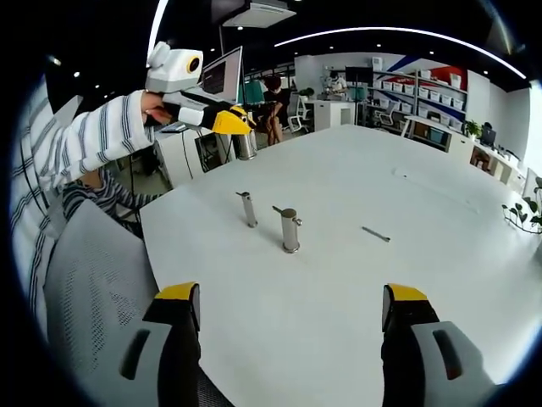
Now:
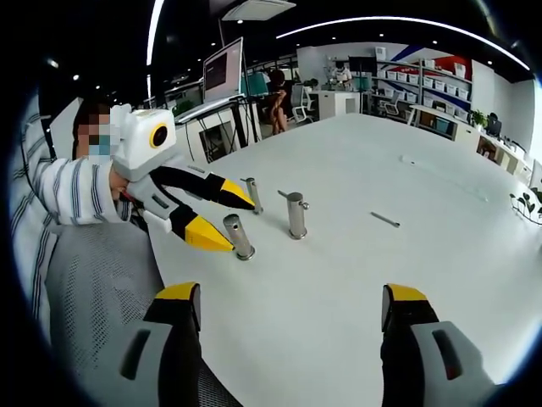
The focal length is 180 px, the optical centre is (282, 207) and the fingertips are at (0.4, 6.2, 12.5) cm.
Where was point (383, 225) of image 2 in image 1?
[374, 239]
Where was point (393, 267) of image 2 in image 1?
[383, 279]
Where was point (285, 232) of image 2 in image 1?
[279, 246]
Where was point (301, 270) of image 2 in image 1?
[294, 282]
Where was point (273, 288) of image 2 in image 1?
[267, 298]
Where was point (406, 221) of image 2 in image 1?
[397, 235]
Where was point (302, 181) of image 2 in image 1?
[296, 195]
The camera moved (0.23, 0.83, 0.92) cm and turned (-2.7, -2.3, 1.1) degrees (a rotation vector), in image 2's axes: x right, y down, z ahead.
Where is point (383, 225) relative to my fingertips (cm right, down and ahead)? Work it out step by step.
Match in image 1: (374, 239)
Lens distortion: too large to triangulate
Depth ≈ 24.2 cm
Right of the camera ≈ 15.4 cm
Down from the camera ≈ 2.7 cm
Offset = (right, down, depth) - fingertips = (15.4, 2.7, 24.2) - (0.4, 6.2, 12.5) = (15.0, -3.5, 11.7) cm
Is that point where the fingertips would close? no
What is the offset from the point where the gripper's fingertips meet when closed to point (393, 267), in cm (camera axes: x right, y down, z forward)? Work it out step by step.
Match in image 1: (383, 279)
Lens distortion: too large to triangulate
Depth ≈ 18.5 cm
Right of the camera ≈ 13.9 cm
Down from the camera ≈ 7.5 cm
Offset = (right, down, depth) - fingertips = (13.9, 7.5, 18.5) - (0.4, 6.2, 12.5) = (13.5, 1.3, 6.0) cm
Is that point where the fingertips would close? no
